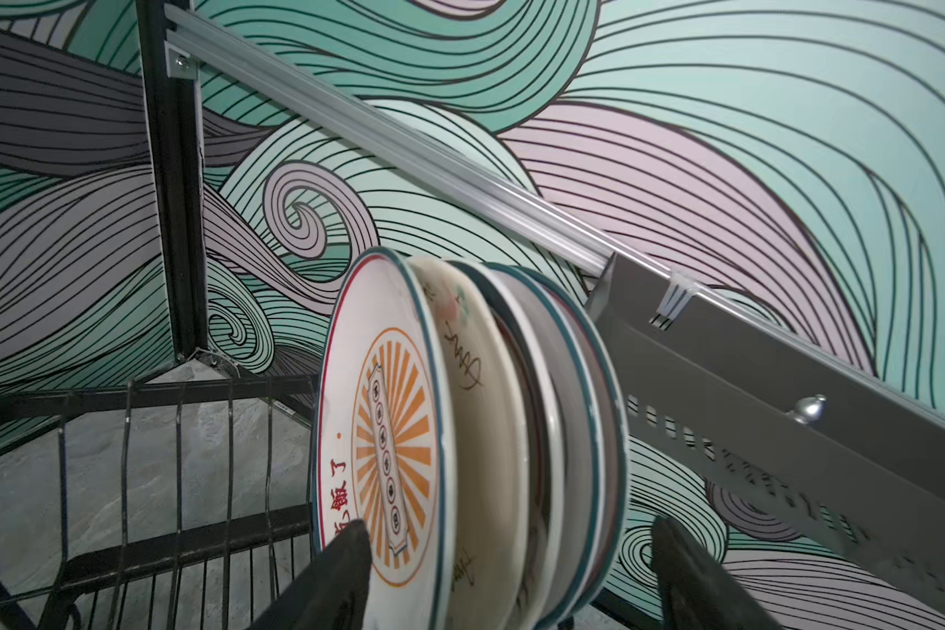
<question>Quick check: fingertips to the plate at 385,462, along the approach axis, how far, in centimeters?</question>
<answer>7.1 cm</answer>
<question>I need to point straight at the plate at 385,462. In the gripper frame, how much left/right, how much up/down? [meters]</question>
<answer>Left by 0.059 m; down by 0.048 m</answer>
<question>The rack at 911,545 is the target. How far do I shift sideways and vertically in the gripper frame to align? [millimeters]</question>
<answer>Right by 221 mm; down by 102 mm</answer>
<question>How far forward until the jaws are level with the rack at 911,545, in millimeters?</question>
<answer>70 mm</answer>
